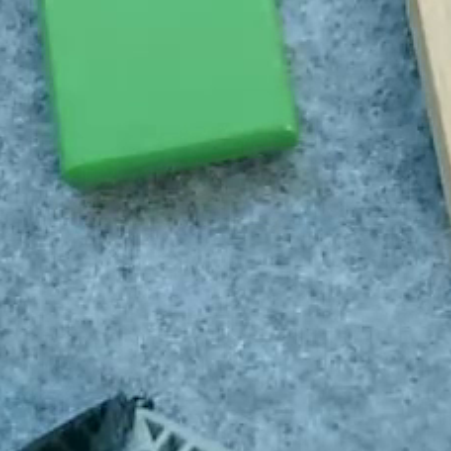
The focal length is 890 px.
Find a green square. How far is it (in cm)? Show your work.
Position in the image: (169, 74)
Edge pixels: (49, 69), (279, 30)
Apparent span = sqrt((279 - 49)^2 + (69 - 30)^2) = 233 px
Actual span ≈ 3.4 cm
Distance from the camera = focal length * actual span / apparent span = 890 * 3.4 / 233 = 13.0 cm
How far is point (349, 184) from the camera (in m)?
0.133
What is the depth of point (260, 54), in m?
0.127
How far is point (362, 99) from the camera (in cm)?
13.4
